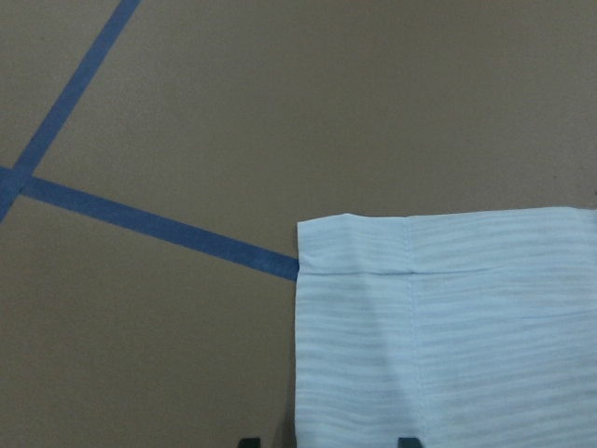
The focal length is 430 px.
Input: As seen in the photo, which lies farther from the camera: the spot at pixel (506, 46) or the spot at pixel (97, 192)? Tell me briefly.
Output: The spot at pixel (506, 46), I'd say.
Input: Looking at this photo, what's the depth of the spot at pixel (344, 119)? Give it in millimeters. No need to be exact. Tell me briefly.
Output: Depth: 216 mm.
Input: Is the distance from the camera to the spot at pixel (107, 22) smaller than the distance from the camera to the spot at pixel (536, 252)?
Output: No
Input: From the camera, how far is the spot at pixel (110, 309)? Give it in millimeters. No need to be exact. Tell me briefly.
Output: I'd say 177 mm.
Input: Estimate how far from the lens the spot at pixel (541, 72) is. Give it in millimeters. No need to be exact. Tell me briefly.
Output: Approximately 231 mm.
Input: Please determine how far apart the spot at pixel (110, 309) and the spot at pixel (541, 72) are. Give it in millimeters. No need to be exact. Tell me briefly.
Output: ~243 mm
